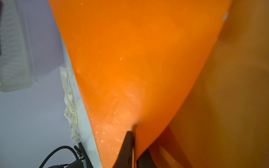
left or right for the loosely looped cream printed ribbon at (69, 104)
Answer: left
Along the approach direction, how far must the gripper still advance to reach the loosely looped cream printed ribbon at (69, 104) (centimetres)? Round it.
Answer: 26 cm
